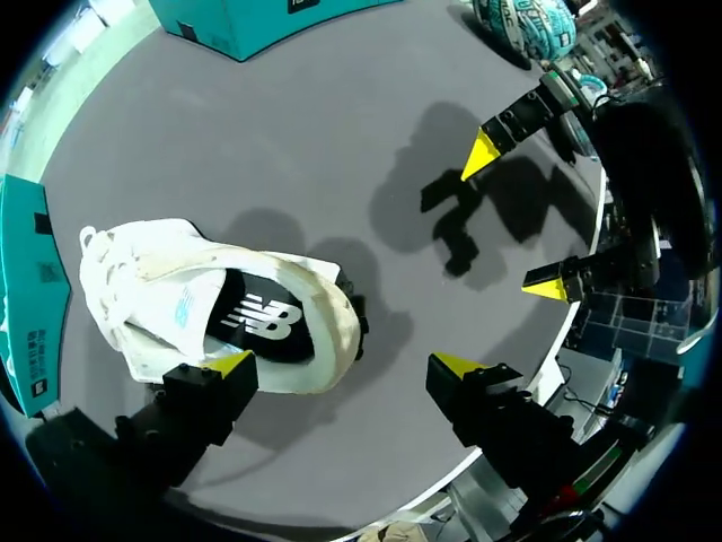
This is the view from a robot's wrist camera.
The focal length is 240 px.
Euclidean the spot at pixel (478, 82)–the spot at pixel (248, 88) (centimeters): 32.7
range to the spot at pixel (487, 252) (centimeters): 24.2
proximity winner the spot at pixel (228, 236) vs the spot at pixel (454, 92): spot at pixel (228, 236)
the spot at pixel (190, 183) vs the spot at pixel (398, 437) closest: spot at pixel (190, 183)
